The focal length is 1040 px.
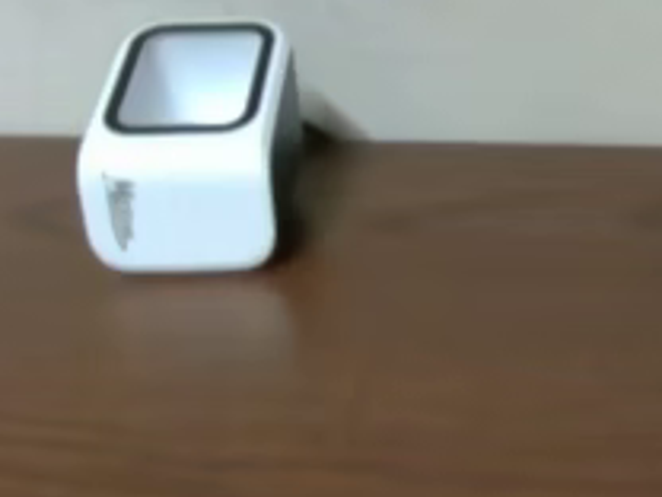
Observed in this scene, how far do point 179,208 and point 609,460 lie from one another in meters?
0.235

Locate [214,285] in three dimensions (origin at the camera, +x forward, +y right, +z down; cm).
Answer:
(50.2, -5.0, 1.7)

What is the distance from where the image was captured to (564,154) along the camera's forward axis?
23.09 inches

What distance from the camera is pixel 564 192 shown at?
54.5 cm

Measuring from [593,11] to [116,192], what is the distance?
0.265m

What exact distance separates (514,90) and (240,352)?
9.51 inches

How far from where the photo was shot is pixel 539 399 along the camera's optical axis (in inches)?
15.34

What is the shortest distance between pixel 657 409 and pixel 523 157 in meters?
0.243

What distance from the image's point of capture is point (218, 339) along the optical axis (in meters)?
0.459

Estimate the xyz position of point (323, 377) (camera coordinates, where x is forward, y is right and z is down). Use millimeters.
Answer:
(424, -1, 52)

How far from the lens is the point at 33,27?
2.161 ft

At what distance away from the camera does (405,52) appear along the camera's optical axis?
0.599 m

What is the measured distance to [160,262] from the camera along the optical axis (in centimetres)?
50.8

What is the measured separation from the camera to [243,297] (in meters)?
0.487

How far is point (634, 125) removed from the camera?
580mm

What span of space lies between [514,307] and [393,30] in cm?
21.1

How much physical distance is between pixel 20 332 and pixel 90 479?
11.7 centimetres

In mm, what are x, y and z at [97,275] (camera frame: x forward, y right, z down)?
(522, -105, 14)
